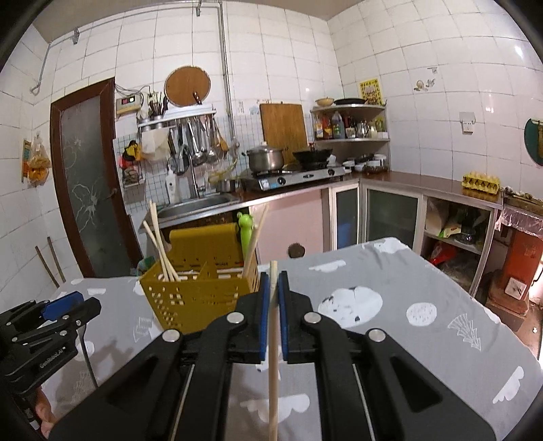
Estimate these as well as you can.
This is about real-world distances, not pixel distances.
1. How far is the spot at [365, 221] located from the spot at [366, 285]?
approx. 1.33 m
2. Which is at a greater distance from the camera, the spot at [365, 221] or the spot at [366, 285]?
the spot at [365, 221]
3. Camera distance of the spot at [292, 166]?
approx. 1.64 m
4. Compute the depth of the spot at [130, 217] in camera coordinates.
approx. 1.35 m
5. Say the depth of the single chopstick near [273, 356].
approx. 0.10 m
